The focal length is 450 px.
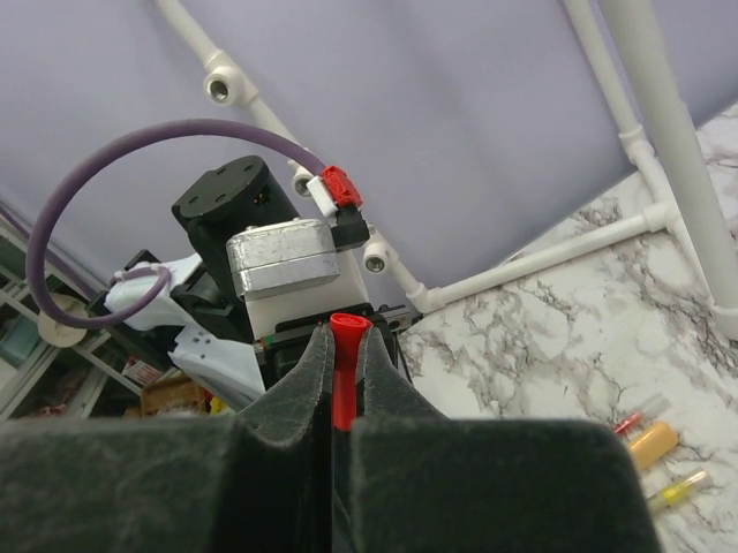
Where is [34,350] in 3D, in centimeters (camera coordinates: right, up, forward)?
(-171.3, -35.9, 225.9)

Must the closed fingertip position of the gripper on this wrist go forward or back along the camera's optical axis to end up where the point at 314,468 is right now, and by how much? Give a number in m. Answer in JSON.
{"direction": "back", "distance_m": 0.070}

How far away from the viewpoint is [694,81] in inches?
26.88

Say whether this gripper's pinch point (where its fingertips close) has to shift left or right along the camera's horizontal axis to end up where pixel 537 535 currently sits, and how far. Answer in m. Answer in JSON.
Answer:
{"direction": "right", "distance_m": 0.017}

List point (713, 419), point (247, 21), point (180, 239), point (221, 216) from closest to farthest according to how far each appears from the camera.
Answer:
point (221, 216) → point (713, 419) → point (247, 21) → point (180, 239)

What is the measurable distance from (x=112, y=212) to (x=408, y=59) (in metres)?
0.456

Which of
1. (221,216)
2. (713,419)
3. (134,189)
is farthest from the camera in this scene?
(134,189)

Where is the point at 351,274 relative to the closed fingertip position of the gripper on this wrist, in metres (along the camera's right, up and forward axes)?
(-0.004, 0.022, 0.069)

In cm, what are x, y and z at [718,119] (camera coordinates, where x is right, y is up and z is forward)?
(49.9, 23.1, 64.3)

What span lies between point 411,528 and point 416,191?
0.683 m

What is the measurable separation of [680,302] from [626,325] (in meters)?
0.058

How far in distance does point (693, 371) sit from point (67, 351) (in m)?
2.796

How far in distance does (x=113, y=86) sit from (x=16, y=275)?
7.314 ft

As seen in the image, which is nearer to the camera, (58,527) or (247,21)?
(58,527)

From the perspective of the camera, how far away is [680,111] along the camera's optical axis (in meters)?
0.297

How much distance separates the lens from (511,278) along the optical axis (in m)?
0.660

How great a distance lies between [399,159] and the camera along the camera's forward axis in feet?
2.181

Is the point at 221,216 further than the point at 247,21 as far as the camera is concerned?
No

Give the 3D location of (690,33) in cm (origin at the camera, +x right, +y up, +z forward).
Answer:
(46.2, 35.8, 65.0)

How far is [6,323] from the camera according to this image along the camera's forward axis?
2.215 meters

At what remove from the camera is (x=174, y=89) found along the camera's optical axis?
21.90 inches

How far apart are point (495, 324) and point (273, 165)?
382 mm

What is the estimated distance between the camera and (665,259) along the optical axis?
531 mm

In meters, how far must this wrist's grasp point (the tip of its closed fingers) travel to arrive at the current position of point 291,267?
0.043

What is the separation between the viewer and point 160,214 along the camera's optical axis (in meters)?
0.633

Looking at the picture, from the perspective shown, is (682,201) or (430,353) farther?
(430,353)

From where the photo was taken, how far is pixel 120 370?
7.797 feet
